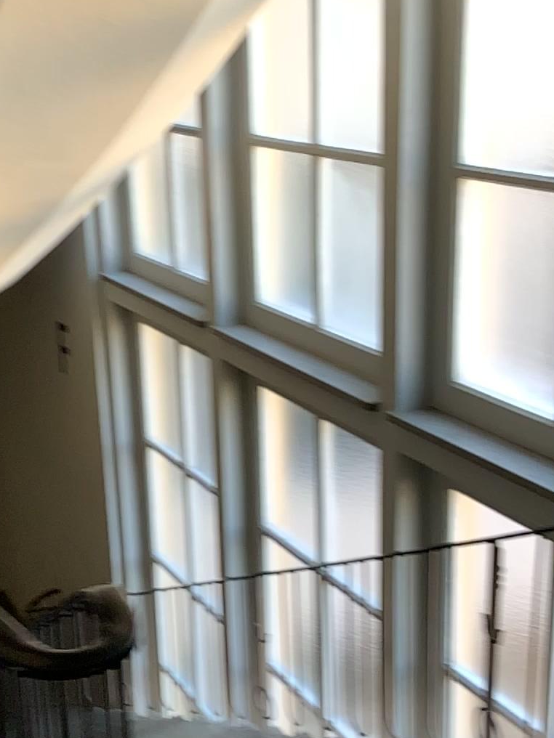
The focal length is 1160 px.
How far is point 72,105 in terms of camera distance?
470cm

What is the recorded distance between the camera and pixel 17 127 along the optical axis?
480cm

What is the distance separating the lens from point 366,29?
4.39 metres

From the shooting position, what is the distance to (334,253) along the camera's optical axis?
15.7 ft

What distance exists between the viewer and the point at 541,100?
402 cm

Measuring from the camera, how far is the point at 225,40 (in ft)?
15.0

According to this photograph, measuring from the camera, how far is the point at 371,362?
15.7 feet

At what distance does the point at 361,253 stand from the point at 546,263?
81cm

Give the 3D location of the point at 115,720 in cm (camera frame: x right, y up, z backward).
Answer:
(-20, -44, -143)

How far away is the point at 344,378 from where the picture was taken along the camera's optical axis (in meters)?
4.93

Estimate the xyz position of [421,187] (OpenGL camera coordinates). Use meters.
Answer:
(0.55, 0.69, -4.51)

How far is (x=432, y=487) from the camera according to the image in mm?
4867

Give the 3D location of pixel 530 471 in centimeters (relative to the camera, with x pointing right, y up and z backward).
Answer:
(89, -36, -415)
